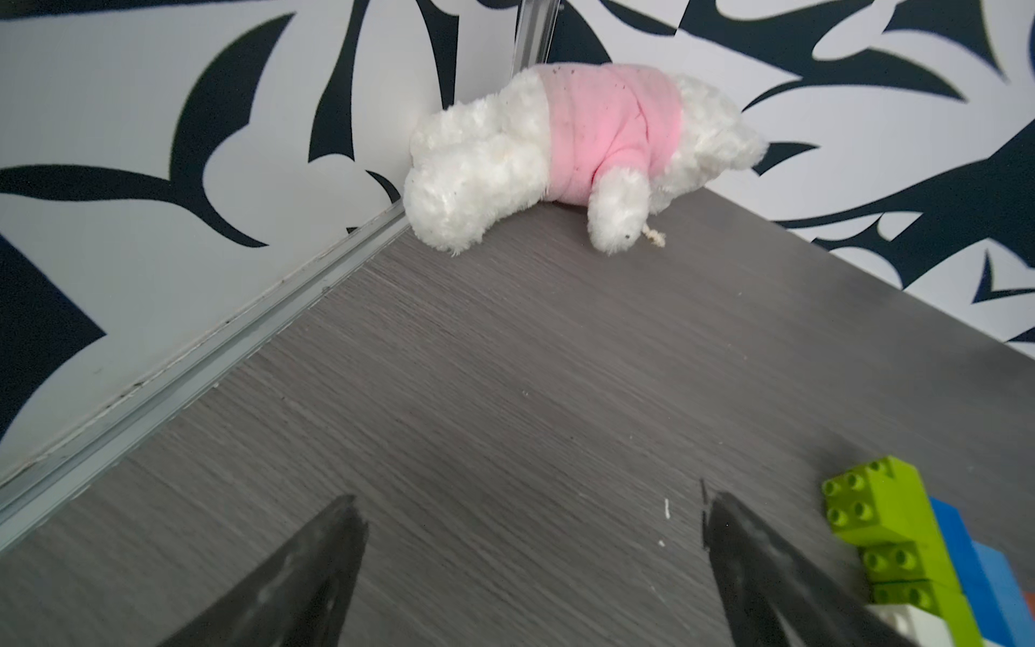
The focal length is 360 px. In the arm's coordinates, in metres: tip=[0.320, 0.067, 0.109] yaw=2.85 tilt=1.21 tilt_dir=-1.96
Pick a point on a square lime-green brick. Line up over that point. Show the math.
Square lime-green brick: at (929, 596)
Where the gripper would land: (478, 575)
Gap right in the picture: about 0.228 m
Gap up in the picture: about -0.007 m
Picture right, in the arm's axes = (cos(yaw), sin(yaw)) = (cos(2.85), sin(2.85)) = (-0.958, 0.287)
Picture up, in the arm's axes = (-sin(yaw), cos(yaw)) = (-0.287, -0.958)
Move = gap right * picture right + gap up * picture up = 0.228 * (-0.958, 0.287) + (-0.007) * (-0.287, -0.958) = (-0.216, 0.072) m
New position = tip + move = (0.320, 0.067) + (-0.216, 0.072) = (0.104, 0.139) m
Distance to move = sqrt((-0.216)^2 + 0.072^2) = 0.228 m
Lined up before moving (within 0.02 m)? 0.228 >= 0.02, so no
